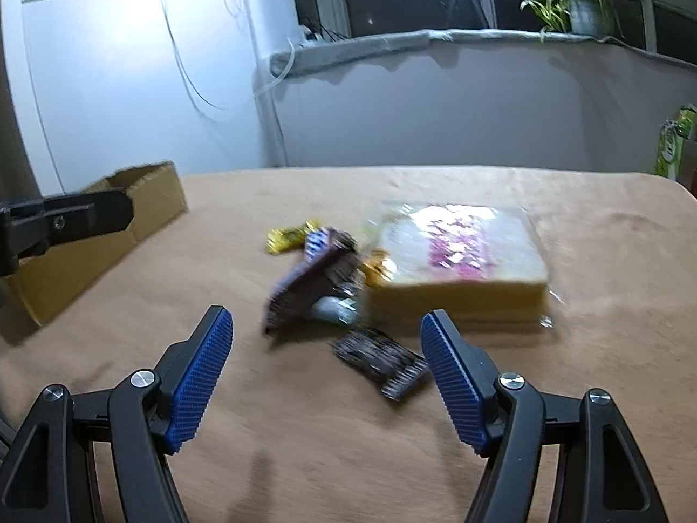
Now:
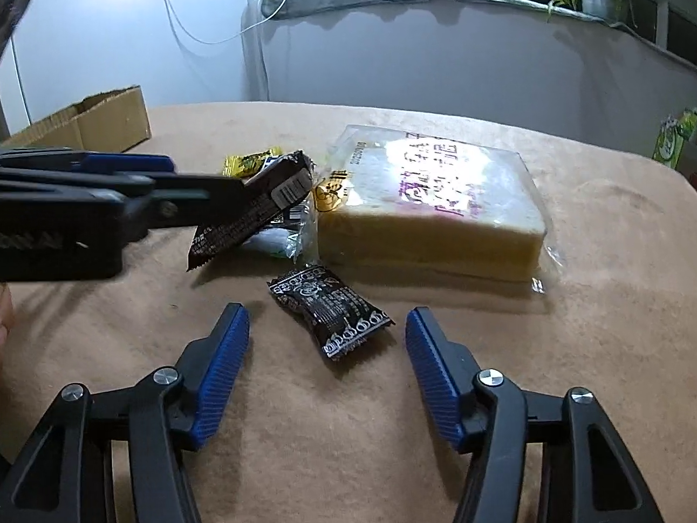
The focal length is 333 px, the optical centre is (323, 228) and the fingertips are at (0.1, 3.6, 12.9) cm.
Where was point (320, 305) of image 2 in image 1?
[375, 358]
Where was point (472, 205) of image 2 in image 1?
[488, 265]
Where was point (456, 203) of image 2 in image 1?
[475, 265]
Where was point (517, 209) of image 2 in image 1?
[525, 263]
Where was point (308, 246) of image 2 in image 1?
[362, 314]
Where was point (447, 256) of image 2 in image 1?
[471, 307]
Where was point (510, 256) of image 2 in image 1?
[522, 302]
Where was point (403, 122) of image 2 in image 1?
[422, 181]
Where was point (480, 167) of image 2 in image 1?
[493, 227]
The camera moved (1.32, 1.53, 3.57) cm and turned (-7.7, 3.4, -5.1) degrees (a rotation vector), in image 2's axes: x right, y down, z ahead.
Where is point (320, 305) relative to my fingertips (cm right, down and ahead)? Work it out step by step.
Match in image 1: (375, 358)
Lens distortion: too large to triangulate
Depth ≈ 12.5 cm
Right of the camera = (x - centre x) × depth / focal length = (320 - 323) × 12.5 / 333 = -0.1 cm
Down from the camera = (y - centre y) × depth / focal length = (305 - 228) × 12.5 / 333 = 2.9 cm
From the fingertips = (right, down, depth) - fingertips = (-0.1, 2.9, 12.5) - (0.1, 3.6, 12.9) = (-0.2, -0.7, -0.4) cm
If I closed now, would that point be between the fingertips? yes
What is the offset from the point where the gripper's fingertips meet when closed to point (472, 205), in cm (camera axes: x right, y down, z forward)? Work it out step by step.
Match in image 1: (488, 265)
Lens distortion: too large to triangulate
Depth ≈ 13.3 cm
Right of the camera ≈ 6.4 cm
Down from the camera ≈ -1.0 cm
From the fingertips = (right, down, depth) - fingertips = (6.4, -1.0, 13.3) - (0.1, 3.6, 12.9) = (6.3, -4.6, 0.4) cm
If I closed now, would that point be between the fingertips? no
